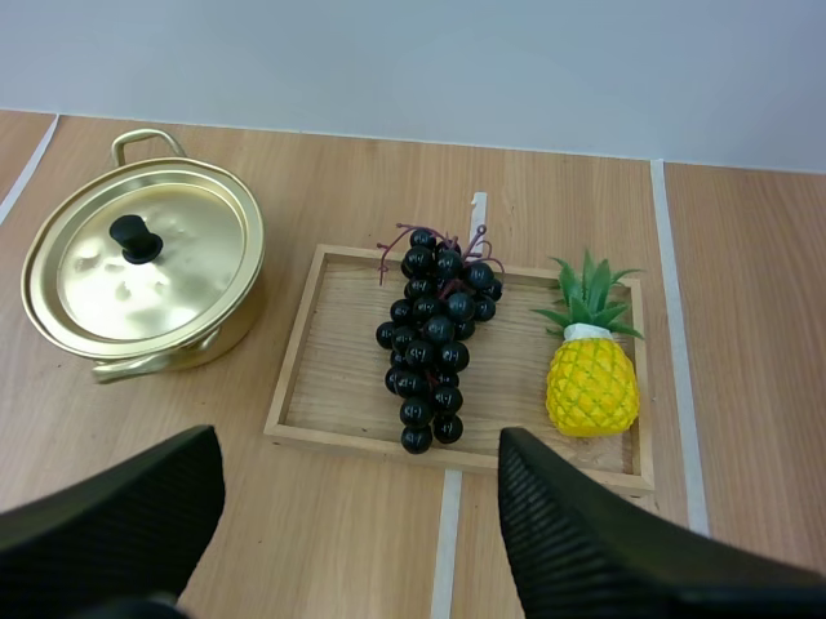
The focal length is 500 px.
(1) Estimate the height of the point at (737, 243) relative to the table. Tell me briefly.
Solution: It's 0.0 cm up.
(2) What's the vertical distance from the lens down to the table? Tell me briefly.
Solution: It's 36.2 cm up.
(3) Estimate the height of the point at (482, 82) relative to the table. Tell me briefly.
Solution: Its height is 7.2 cm.
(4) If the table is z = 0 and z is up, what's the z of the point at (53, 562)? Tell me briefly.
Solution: It's 29.1 cm up.
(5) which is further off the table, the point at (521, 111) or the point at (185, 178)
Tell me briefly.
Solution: It's the point at (185, 178).
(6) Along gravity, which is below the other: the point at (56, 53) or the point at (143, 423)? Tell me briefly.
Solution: The point at (143, 423) is lower.
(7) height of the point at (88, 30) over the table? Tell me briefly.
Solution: It's 9.9 cm up.
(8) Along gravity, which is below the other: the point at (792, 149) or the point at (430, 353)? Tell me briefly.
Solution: The point at (792, 149) is lower.
